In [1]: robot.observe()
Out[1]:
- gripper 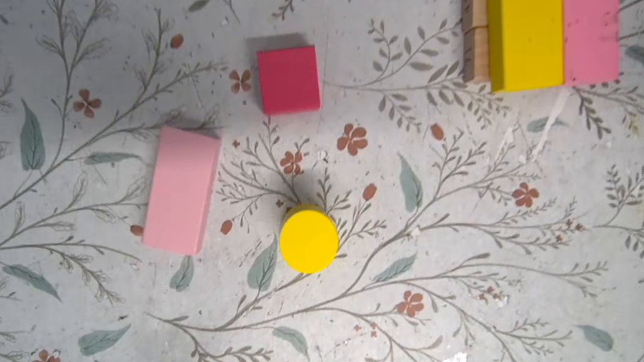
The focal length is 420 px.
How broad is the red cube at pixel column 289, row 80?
30 mm

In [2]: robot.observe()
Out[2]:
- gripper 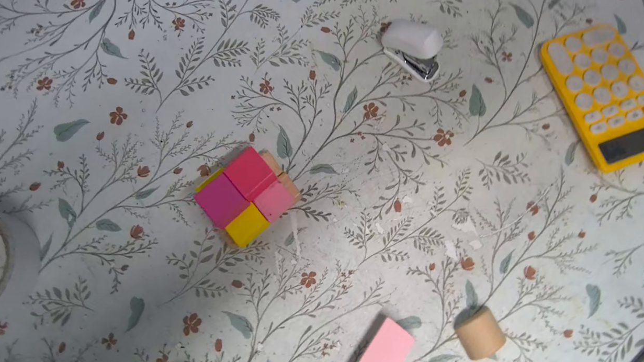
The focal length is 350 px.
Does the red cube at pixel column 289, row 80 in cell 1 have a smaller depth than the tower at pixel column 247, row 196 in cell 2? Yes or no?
Yes

